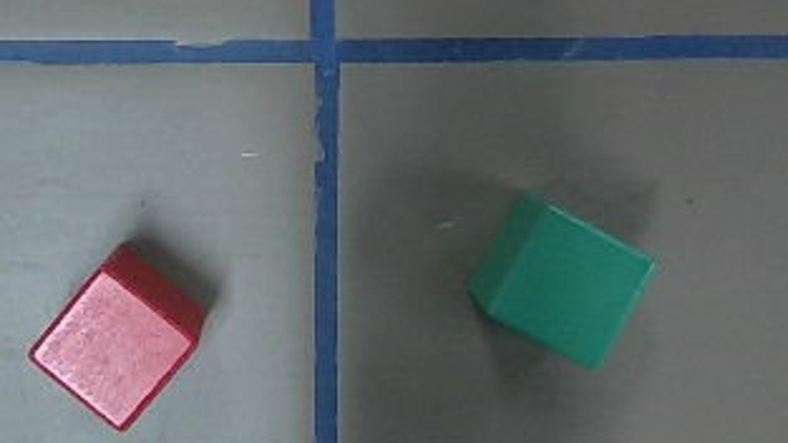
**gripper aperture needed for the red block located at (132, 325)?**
Around 4.9 cm, I'd say.

